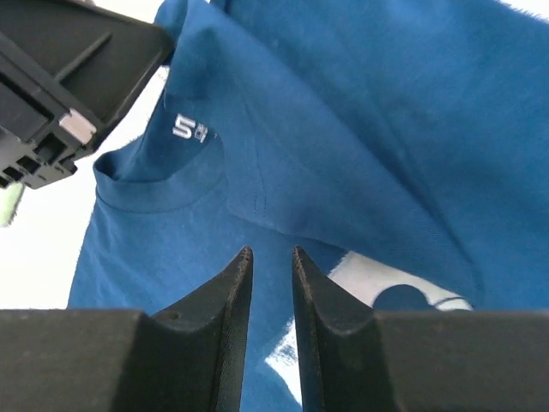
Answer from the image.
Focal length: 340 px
Say which is nearer to the lens: pixel (32, 124) or pixel (361, 158).
Pixel (32, 124) is the nearer one.
Is it the case that pixel (61, 121) is closer to the camera than pixel (111, 106)? (Y/N)
Y.
Pixel (220, 189) closer than 8.7 cm to the lens? (Y/N)
N.
Camera-to-pixel (141, 395) range, in centimeters?
Maybe 3.8 cm.
distance pixel (473, 316) and pixel (111, 106)
[centimeters]
Somewhere around 15.1 cm.
What's the camera's distance to pixel (473, 316), in centimeters?
It's roughly 3.4 cm from the lens.
Next, the distance between pixel (32, 124) and pixel (220, 189). [centimeters]
Straight line: 11.0 cm.
